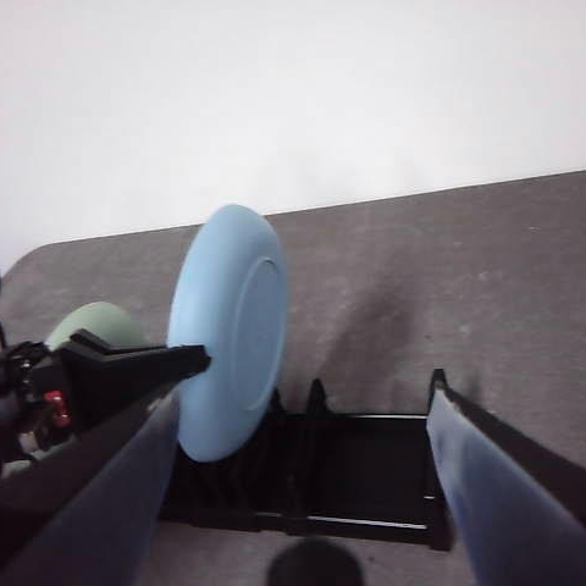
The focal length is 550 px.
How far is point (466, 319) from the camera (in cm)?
60.4
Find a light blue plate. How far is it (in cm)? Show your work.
Location: (230, 304)
Edges: (212, 459), (240, 206)
Size in pixels = √((240 − 212)² + (459 − 206)²) = 255 px
True size ≈ 18.6 cm
Distance = focal length × true size ÷ size in pixels = 550 × 18.6 ÷ 255 = 40.1 cm
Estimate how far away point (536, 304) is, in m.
0.588
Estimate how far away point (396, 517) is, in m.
0.448
